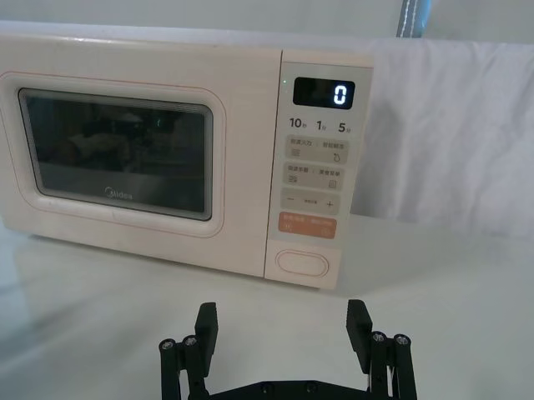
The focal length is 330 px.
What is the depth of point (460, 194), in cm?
62.5
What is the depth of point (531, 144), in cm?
56.5
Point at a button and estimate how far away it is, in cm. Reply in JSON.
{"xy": [295, 262], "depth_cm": 35.9}
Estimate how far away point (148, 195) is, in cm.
37.3
